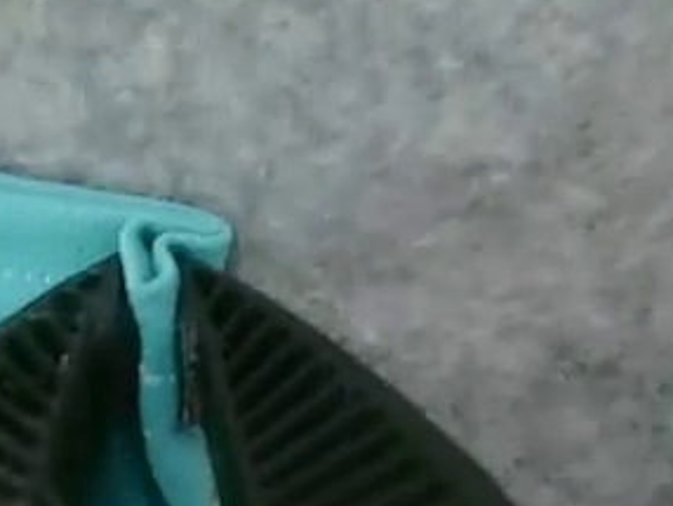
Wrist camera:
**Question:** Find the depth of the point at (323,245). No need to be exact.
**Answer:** Somewhere near 12 centimeters.

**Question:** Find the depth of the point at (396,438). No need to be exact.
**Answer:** Somewhere near 10 centimeters.

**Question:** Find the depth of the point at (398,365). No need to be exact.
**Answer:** Somewhere near 13 centimeters.

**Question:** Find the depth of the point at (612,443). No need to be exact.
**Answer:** Somewhere near 14 centimeters.

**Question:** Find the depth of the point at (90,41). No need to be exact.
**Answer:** Somewhere near 11 centimeters.

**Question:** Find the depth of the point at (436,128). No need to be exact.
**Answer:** Somewhere near 12 centimeters.

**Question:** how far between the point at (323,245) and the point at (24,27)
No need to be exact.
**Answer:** Around 4 centimeters.

